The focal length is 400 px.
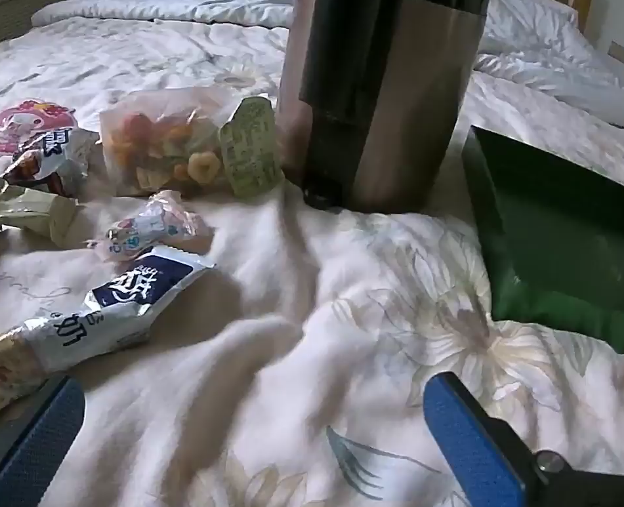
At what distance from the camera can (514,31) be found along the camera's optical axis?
1094 millimetres

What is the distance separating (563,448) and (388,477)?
0.309 feet

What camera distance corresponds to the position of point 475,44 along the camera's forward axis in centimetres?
23.4

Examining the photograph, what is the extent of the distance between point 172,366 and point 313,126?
17.8 cm

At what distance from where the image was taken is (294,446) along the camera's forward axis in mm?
149

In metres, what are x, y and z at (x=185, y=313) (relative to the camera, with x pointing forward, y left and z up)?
(0.187, 0.060, -0.029)

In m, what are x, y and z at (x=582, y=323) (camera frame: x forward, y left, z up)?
(0.214, -0.175, -0.043)

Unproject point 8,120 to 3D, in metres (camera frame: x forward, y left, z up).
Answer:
(0.288, 0.281, 0.130)

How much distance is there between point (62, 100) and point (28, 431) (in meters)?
0.402

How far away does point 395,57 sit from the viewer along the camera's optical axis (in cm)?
21.8

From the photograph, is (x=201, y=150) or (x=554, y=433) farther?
(x=201, y=150)

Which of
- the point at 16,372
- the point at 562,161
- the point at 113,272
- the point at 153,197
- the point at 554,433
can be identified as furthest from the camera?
the point at 562,161

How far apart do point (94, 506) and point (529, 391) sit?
0.202m

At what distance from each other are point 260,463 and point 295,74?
238mm

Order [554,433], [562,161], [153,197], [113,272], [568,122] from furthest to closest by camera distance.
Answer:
[568,122]
[562,161]
[153,197]
[113,272]
[554,433]

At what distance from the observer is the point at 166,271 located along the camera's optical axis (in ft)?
0.606

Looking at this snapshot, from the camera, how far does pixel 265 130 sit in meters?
0.259

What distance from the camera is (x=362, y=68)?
0.593ft

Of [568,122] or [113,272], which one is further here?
[568,122]

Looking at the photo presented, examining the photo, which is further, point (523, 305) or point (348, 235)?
point (348, 235)

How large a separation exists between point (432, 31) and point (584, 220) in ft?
0.837

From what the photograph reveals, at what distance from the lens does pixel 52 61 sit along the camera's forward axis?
0.455 metres

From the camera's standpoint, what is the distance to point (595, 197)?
1.201 ft
